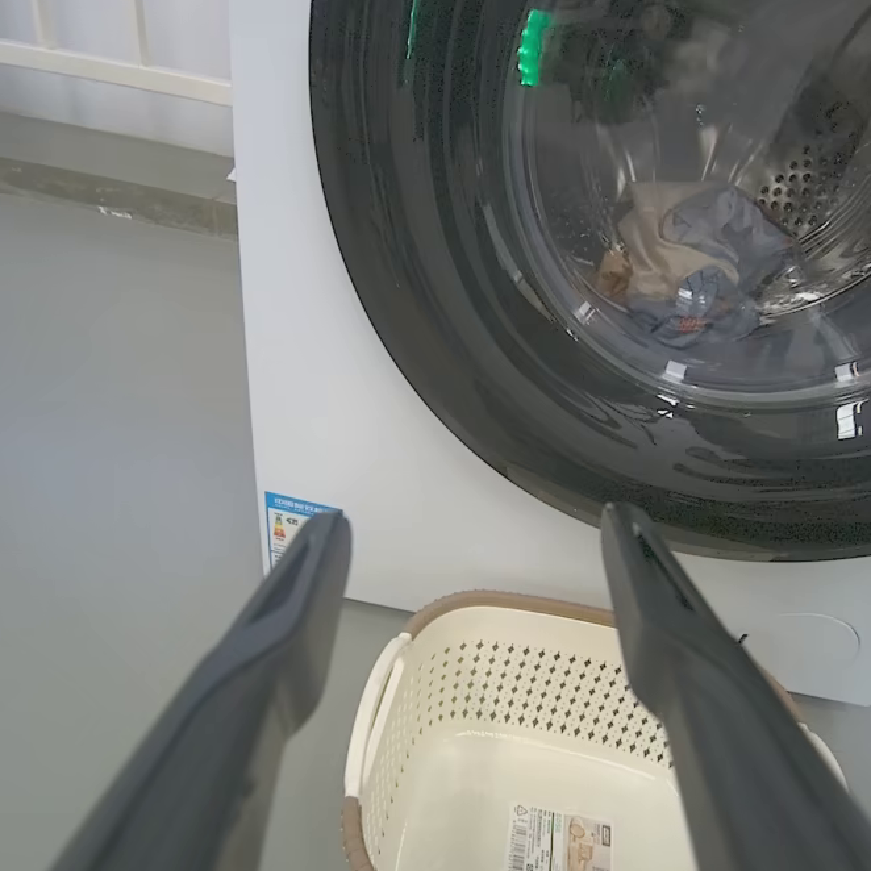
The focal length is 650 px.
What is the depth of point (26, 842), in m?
0.392
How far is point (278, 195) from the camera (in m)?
0.361
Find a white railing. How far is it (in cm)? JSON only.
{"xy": [42, 54], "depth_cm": 98.2}
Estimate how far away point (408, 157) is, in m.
0.325
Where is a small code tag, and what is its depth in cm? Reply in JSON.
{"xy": [557, 844], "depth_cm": 44.7}
